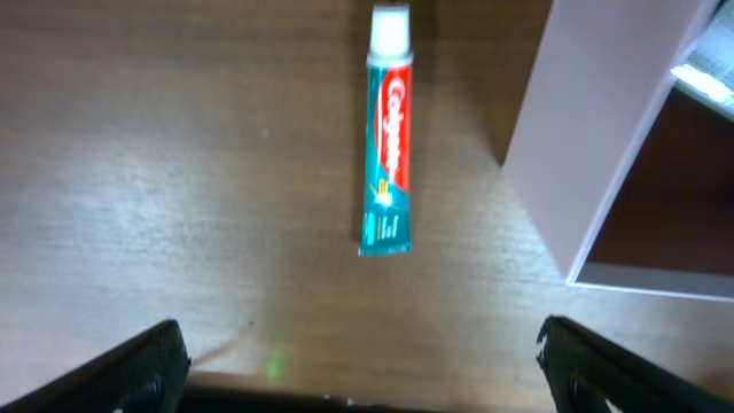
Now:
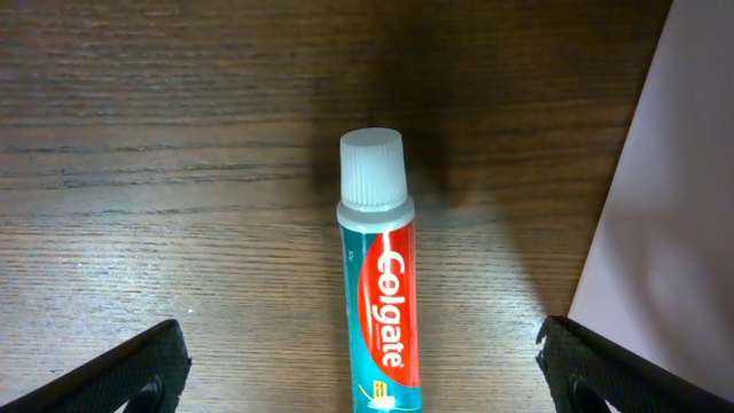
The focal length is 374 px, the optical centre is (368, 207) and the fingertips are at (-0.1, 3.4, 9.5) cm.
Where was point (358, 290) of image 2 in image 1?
[375, 107]
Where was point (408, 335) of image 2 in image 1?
[404, 145]
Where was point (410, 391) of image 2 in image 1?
[402, 193]
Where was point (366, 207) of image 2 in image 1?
[385, 51]
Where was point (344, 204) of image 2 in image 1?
[371, 49]
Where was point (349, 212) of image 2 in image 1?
[374, 54]
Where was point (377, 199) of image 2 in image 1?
[392, 46]
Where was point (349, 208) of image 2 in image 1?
[374, 52]
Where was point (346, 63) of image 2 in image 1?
out of view
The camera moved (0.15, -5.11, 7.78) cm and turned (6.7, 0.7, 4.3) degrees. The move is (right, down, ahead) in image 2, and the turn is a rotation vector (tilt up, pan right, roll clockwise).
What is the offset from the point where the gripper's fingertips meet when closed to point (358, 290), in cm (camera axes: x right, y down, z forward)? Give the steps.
Same point in image 1: (375, 107)
Lens distortion: small
Corrected for the turn = (375, 107) rotated by (-6.7, -0.7, -4.3) degrees = (365, 153)
Disparity in y = 153 - 290 = -137 px
Pixels from centre = 153 - 207 = -54 px
Depth = (focal length * move down - pixels from centre * move ahead) / disparity = (374 * (-5.11) - (-54) * 7.78) / (-137) = (-1911.14 - (-420.12)) / (-137) = -1491.02 / (-137) = 10.9 cm
Right of the camera = (x - centre x) * depth / focal length = (358 - 368) * 10.9 / 374 = -0.3 cm
Down from the camera = (y - centre y) * depth / focal length = (290 - 207) * 10.9 / 374 = 2.4 cm
Offset = (right, down, depth) - fingertips = (-0.3, 2.4, 10.9) - (-0.1, 3.4, 9.5) = (-0.2, -1.0, 1.4) cm
Between the fingers? no
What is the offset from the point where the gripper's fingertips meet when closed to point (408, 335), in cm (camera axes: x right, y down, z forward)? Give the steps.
Same point in image 1: (404, 145)
Lens distortion: small
Corrected for the turn = (404, 145) rotated by (-6.7, -0.7, -4.3) degrees = (396, 187)
Disparity in y = 187 - 335 = -148 px
Pixels from centre = 187 - 207 = -20 px
Depth = (focal length * move down - pixels from centre * move ahead) / disparity = (374 * (-5.11) - (-20) * 7.78) / (-148) = (-1911.14 - (-155.6)) / (-148) = -1755.54 / (-148) = 11.9 cm
Right of the camera = (x - centre x) * depth / focal length = (408 - 368) * 11.9 / 374 = 1.3 cm
Down from the camera = (y - centre y) * depth / focal length = (335 - 207) * 11.9 / 374 = 4.1 cm
Offset = (right, down, depth) - fingertips = (1.3, 4.1, 11.9) - (-0.1, 3.4, 9.5) = (1.4, 0.7, 2.4) cm
Between the fingers? no
